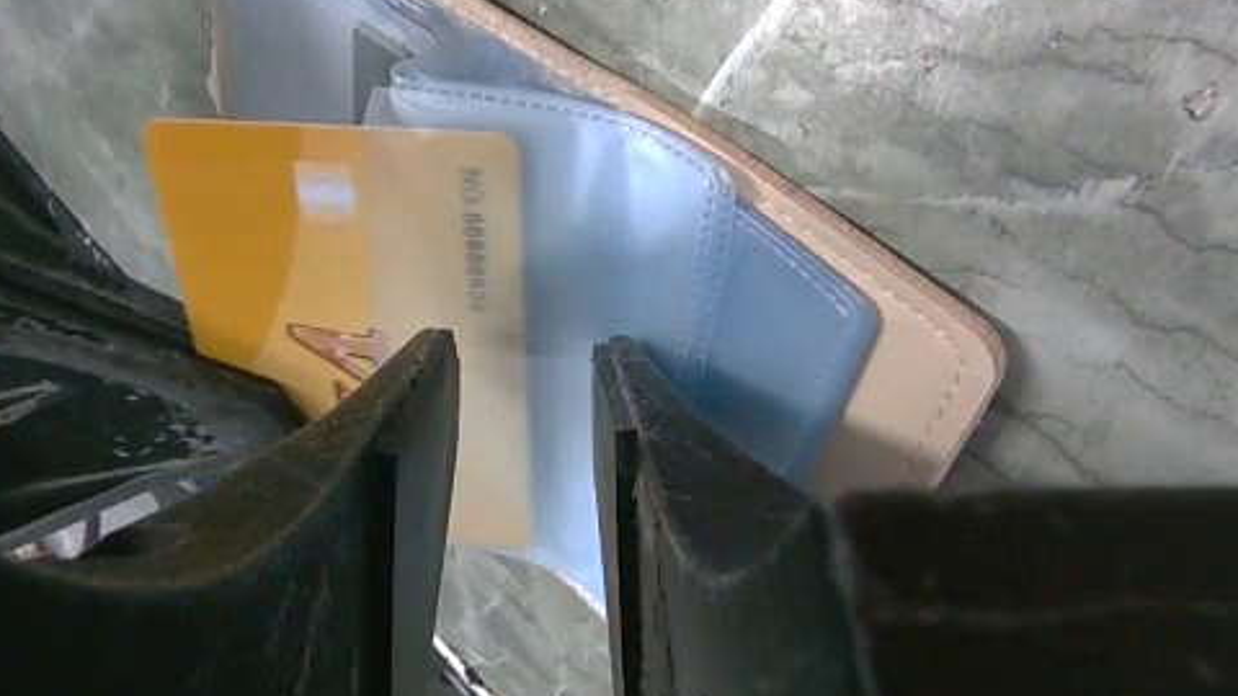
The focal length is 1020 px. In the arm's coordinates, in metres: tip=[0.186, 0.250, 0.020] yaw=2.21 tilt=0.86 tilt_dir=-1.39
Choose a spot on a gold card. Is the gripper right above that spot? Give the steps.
Gold card: pixel (326, 246)
Spot straight below the gripper: (564, 330)
Offset right in the picture ≈ -0.029 m
Offset up in the picture ≈ 0.011 m
Picture right, in the arm's axes = (cos(yaw), sin(yaw)) = (cos(2.21), sin(2.21)) = (-0.597, 0.803)
Picture up, in the arm's axes = (-sin(yaw), cos(yaw)) = (-0.803, -0.597)
Move = offset right · picture right + offset up · picture up = -0.029 · (-0.597, 0.803) + 0.011 · (-0.803, -0.597) = (0.008, -0.030) m
New position = tip + move = (0.186, 0.250) + (0.008, -0.030) = (0.194, 0.220) m
Distance to move = √(0.008² + (-0.030)²) = 0.031 m
Lined up (within 0.02 m)? 0.031 ≥ 0.02, so no
